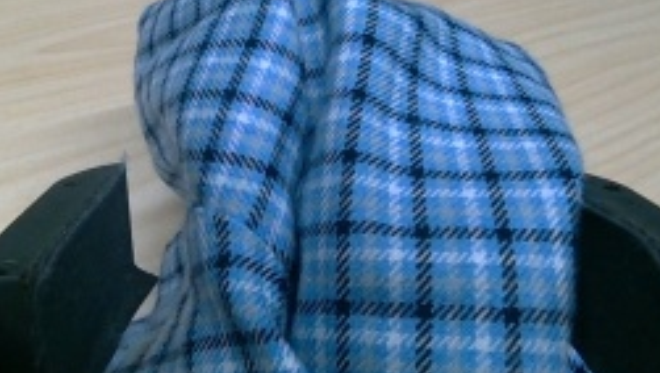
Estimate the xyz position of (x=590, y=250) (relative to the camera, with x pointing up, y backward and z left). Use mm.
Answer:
(-9, -86, -38)

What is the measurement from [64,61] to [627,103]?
0.243 m

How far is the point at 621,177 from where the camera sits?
235mm

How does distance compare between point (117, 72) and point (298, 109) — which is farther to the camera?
point (117, 72)

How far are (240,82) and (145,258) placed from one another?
0.287 ft

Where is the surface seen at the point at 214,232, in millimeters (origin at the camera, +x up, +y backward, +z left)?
(-7, -84, 17)

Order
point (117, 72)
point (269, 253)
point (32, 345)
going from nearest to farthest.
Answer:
point (32, 345) < point (269, 253) < point (117, 72)

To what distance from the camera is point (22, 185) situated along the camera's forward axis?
16.7cm

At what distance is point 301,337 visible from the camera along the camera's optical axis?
80mm

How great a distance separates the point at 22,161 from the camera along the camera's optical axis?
17.3 centimetres

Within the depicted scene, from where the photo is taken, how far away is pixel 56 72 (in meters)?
0.200

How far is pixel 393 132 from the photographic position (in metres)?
0.089

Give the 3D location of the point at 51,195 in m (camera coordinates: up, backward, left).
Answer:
(-0.001, -0.084, 0.043)

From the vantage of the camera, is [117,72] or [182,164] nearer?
[182,164]

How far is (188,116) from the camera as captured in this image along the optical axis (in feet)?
0.313

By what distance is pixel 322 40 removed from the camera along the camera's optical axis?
0.317ft

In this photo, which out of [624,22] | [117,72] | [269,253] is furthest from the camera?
[624,22]

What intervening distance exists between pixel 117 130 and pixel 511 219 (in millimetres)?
147

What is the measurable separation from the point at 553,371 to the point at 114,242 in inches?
2.61

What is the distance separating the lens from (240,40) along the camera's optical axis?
9.9cm

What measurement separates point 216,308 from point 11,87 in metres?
0.154

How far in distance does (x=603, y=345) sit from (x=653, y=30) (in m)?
0.292
